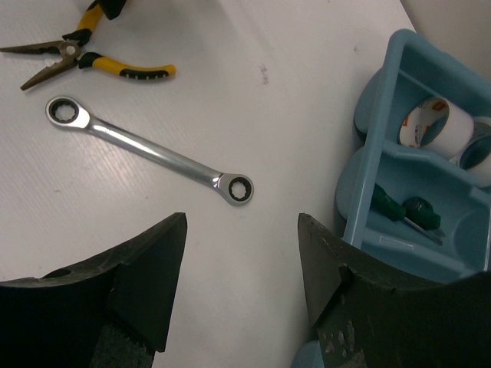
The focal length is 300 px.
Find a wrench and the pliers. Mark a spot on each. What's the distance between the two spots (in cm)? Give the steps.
Wrench: at (84, 122), depth ≈ 30.7 cm
Pliers: at (69, 47), depth ≈ 30.6 cm
Difference across the image ≈ 7.8 cm
Depth difference = 30.7 − 30.6 = 0.1 cm
Distance = √(difference across the image² + depth difference²) = √(7.8² + 0.1²) = 7.8 cm
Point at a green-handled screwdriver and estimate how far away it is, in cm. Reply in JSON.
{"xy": [382, 202], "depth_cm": 40.5}
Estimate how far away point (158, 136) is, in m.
0.336
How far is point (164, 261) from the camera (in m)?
0.114
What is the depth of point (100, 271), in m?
0.077
